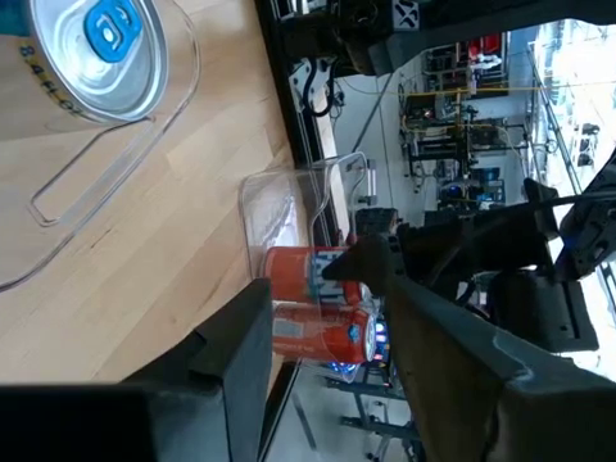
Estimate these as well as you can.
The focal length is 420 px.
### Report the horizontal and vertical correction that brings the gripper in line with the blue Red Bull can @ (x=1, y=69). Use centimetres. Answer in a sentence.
It needs 9.1cm to the left and 5.7cm up.

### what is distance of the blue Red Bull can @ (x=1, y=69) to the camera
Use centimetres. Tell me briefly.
11.9cm.

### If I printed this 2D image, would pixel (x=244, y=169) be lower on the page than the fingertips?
No.

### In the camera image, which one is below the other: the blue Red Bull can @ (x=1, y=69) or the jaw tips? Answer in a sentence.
The jaw tips appear below the blue Red Bull can @ (x=1, y=69) in the camera image.

